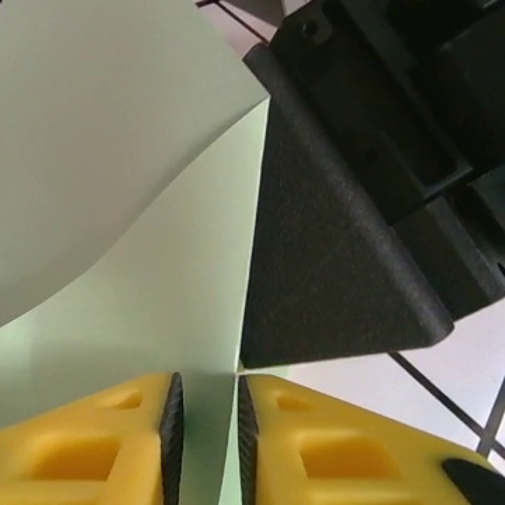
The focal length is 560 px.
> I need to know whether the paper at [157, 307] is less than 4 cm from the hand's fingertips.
Yes
